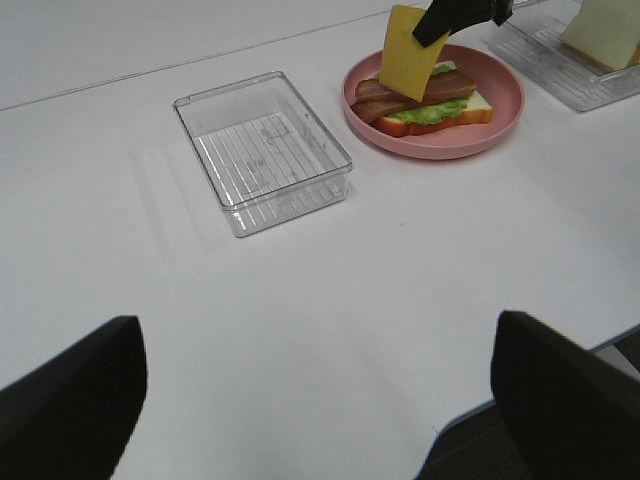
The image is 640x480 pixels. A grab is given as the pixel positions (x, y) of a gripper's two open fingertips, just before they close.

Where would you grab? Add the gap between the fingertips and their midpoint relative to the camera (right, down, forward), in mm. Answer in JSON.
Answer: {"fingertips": [[291, 138], [328, 124]], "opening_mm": 47, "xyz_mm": [-8, -97, 555]}

